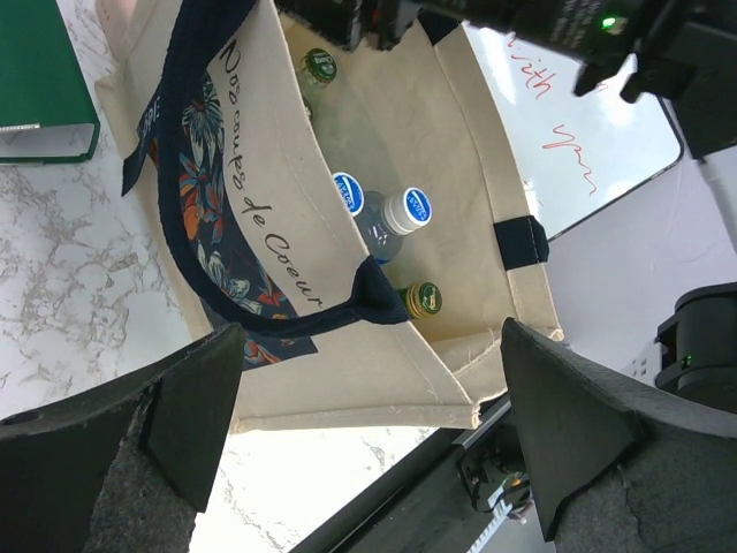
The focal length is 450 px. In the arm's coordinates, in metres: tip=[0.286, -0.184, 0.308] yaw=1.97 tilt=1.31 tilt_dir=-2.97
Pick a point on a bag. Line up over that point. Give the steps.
Bag: pixel (261, 236)
Going straight down, the gripper lands at: (137, 399)
Gap right in the picture: about 0.015 m
Gap up in the picture: about 0.084 m
Picture right, in the arm's axes = (cos(yaw), sin(yaw)) = (cos(1.97), sin(1.97)) = (-0.389, 0.921)
Picture up, in the arm's axes = (-sin(yaw), cos(yaw)) = (-0.921, -0.389)
Move = gap right * picture right + gap up * picture up = 0.015 * (-0.389, 0.921) + 0.084 * (-0.921, -0.389) = (-0.083, -0.019) m
New position = tip + move = (0.286, -0.184) + (-0.083, -0.019) = (0.203, -0.203) m
Length of the move = sqrt((-0.083)^2 + (-0.019)^2) = 0.085 m
Lined up before moving (within 0.02 m)? 0.085 >= 0.02, so no
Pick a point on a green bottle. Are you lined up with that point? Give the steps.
Green bottle: pixel (420, 298)
Going straight down, the gripper lands at: (137, 399)
Gap right in the picture: about 0.141 m
Gap up in the picture: about 0.067 m
Picture right, in the arm's axes = (cos(yaw), sin(yaw)) = (cos(1.97), sin(1.97)) = (-0.389, 0.921)
Picture up, in the arm's axes = (-sin(yaw), cos(yaw)) = (-0.921, -0.389)
Move = gap right * picture right + gap up * picture up = 0.141 * (-0.389, 0.921) + 0.067 * (-0.921, -0.389) = (-0.117, 0.104) m
New position = tip + move = (0.286, -0.184) + (-0.117, 0.104) = (0.169, -0.080) m
Length of the move = sqrt((-0.117)^2 + 0.104^2) = 0.157 m
Lined up (within 0.02 m)? 0.157 >= 0.02, so no
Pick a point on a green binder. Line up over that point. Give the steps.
Green binder: pixel (50, 123)
Going straight down, the gripper lands at: (137, 399)
Gap right in the picture: about -0.102 m
Gap up in the picture: about 0.170 m
Picture right, in the arm's axes = (cos(yaw), sin(yaw)) = (cos(1.97), sin(1.97)) = (-0.389, 0.921)
Picture up, in the arm's axes = (-sin(yaw), cos(yaw)) = (-0.921, -0.389)
Move = gap right * picture right + gap up * picture up = -0.102 * (-0.389, 0.921) + 0.170 * (-0.921, -0.389) = (-0.117, -0.160) m
New position = tip + move = (0.286, -0.184) + (-0.117, -0.160) = (0.169, -0.344) m
Length of the move = sqrt((-0.117)^2 + (-0.160)^2) = 0.198 m
Lined up before moving (within 0.02 m)? 0.198 >= 0.02, so no
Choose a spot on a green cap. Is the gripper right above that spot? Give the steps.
Green cap: pixel (320, 63)
Going straight down, the gripper lands at: (137, 399)
Gap right in the picture: about 0.050 m
Gap up in the picture: about 0.242 m
Picture right, in the arm's axes = (cos(yaw), sin(yaw)) = (cos(1.97), sin(1.97)) = (-0.389, 0.921)
Picture up, in the arm's axes = (-sin(yaw), cos(yaw)) = (-0.921, -0.389)
Move = gap right * picture right + gap up * picture up = 0.050 * (-0.389, 0.921) + 0.242 * (-0.921, -0.389) = (-0.242, -0.048) m
New position = tip + move = (0.286, -0.184) + (-0.242, -0.048) = (0.044, -0.232) m
Length of the move = sqrt((-0.242)^2 + (-0.048)^2) = 0.247 m
Lined up (within 0.02 m)? 0.247 >= 0.02, so no
